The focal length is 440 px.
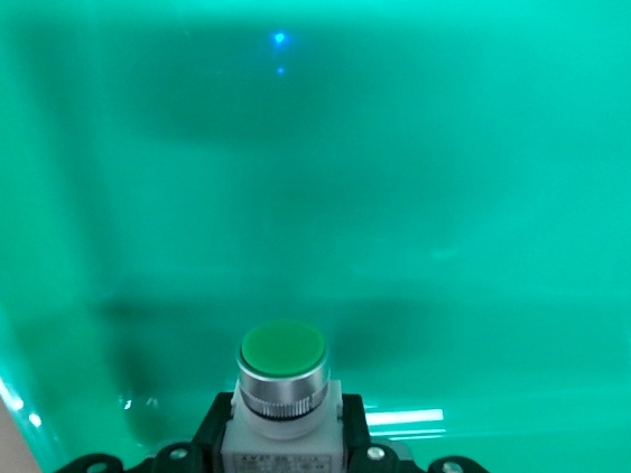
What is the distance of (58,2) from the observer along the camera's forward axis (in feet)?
0.412

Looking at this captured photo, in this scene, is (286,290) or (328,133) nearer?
(328,133)

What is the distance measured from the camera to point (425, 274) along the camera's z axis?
0.176 meters

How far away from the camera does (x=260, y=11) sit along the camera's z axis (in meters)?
0.130

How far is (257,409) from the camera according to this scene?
121 millimetres

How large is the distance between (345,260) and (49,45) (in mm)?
120

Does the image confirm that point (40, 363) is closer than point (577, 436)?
Yes

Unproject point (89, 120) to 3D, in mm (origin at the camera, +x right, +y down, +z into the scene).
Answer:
(-73, -37, 141)

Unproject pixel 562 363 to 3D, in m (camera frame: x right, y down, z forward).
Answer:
(0.118, 0.061, 0.204)

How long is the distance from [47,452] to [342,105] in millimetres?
168

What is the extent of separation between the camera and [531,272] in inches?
7.03

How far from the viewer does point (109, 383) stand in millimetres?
183

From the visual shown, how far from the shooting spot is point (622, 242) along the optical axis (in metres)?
0.175

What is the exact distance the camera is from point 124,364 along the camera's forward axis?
18.4 cm

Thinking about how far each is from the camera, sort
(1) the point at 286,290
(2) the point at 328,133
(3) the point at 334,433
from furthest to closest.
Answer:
(1) the point at 286,290
(2) the point at 328,133
(3) the point at 334,433

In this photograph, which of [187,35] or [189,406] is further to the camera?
[189,406]

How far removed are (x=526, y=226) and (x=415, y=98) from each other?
0.069 m

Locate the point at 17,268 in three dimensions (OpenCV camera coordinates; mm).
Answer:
(-97, 10, 140)

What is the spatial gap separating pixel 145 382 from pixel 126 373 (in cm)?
1.0

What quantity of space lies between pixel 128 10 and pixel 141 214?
0.065m

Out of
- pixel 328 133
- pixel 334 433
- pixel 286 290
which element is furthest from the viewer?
pixel 286 290

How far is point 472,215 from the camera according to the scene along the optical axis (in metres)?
0.165

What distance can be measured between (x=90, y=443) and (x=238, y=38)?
16.8 centimetres
